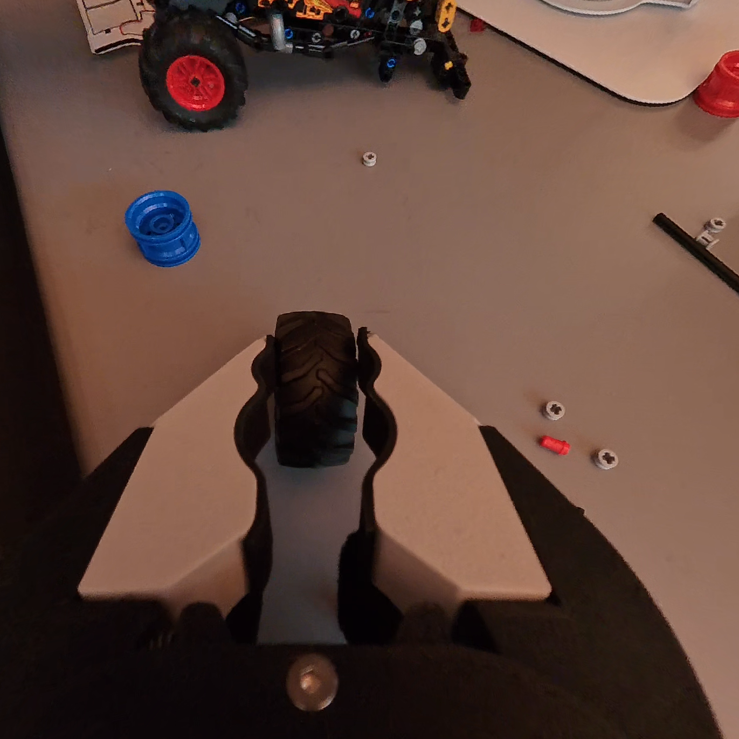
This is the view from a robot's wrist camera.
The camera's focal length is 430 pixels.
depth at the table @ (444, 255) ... 22.8 centimeters.
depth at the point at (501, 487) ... 8.3 centimeters.
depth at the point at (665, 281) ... 23.3 centimeters.
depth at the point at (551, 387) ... 20.1 centimeters.
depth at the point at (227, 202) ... 23.0 centimeters.
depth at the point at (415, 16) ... 24.6 centimeters.
